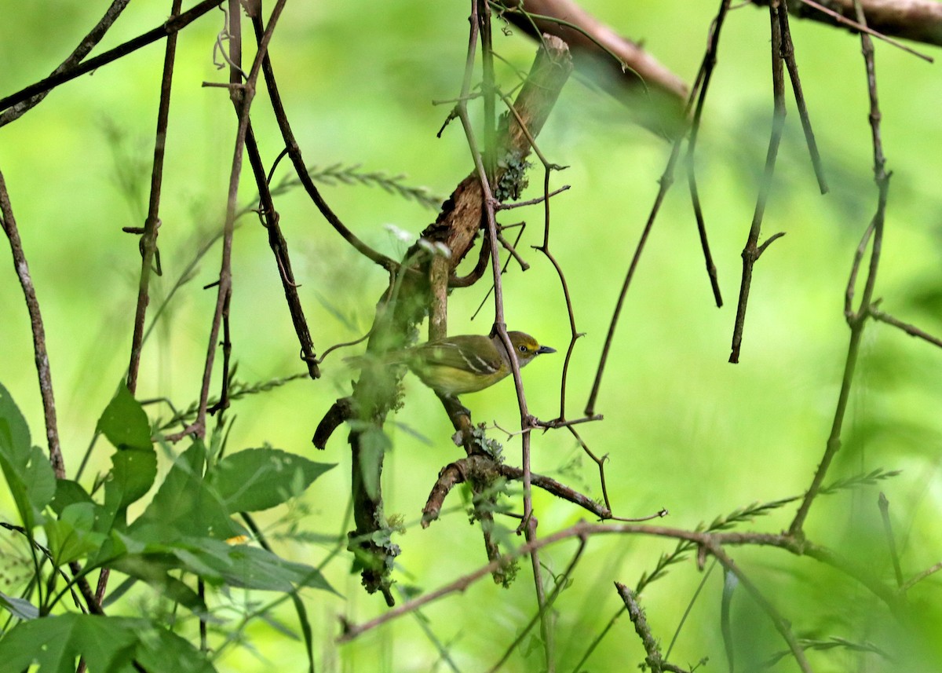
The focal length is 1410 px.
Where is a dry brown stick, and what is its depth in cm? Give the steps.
Location: (644, 531)
Endpoints: (347, 625), (940, 564)
Size in the image = √((940 − 347)² + (625 − 564)²) = 596 px
True size ≈ 36.9 cm
Depth = focal length × true size / size in the image = 1410 × 36.9 / 596 = 87.3 cm
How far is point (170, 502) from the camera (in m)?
0.97
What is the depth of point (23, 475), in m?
0.94
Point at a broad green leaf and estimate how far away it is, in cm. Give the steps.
Location: (217, 568)
Endpoints: (114, 561), (323, 577)
Size in the image = √((323 − 114)² + (577 − 561)²) = 210 px
True size ≈ 14.1 cm
Depth = focal length × true size / size in the image = 1410 × 14.1 / 210 = 94.7 cm
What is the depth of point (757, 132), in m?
0.89
